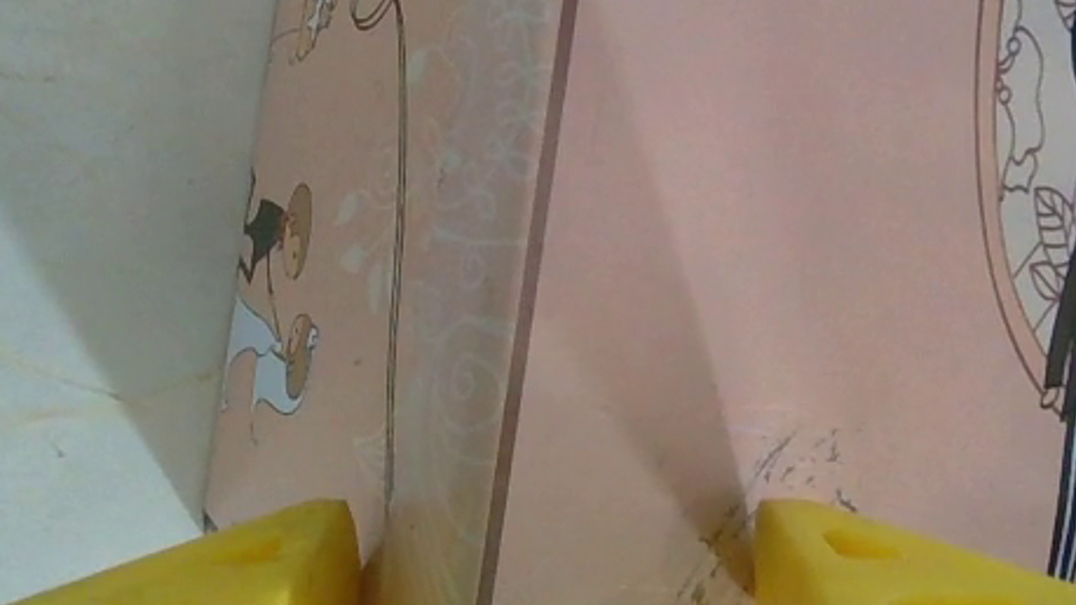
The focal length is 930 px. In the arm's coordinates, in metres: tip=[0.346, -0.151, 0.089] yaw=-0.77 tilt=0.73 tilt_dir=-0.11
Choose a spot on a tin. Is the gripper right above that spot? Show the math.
Tin: pixel (795, 113)
Where the gripper would land: (553, 548)
Offset right in the picture ≈ 0.022 m
Offset up in the picture ≈ 0.044 m
Picture right, in the arm's axes = (cos(yaw), sin(yaw)) = (cos(-0.77), sin(-0.77)) = (0.718, -0.696)
Picture up, in the arm's axes = (-sin(yaw), cos(yaw)) = (0.696, 0.718)
Move = offset right * picture right + offset up * picture up = 0.022 * (0.718, -0.696) + 0.044 * (0.696, 0.718) = (0.046, 0.016) m
New position = tip + move = (0.346, -0.151) + (0.046, 0.016) = (0.392, -0.135) m
Distance to move = sqrt(0.046^2 + 0.016^2) = 0.049 m
Lined up (within 0.02 m)? 0.049 >= 0.02, so no
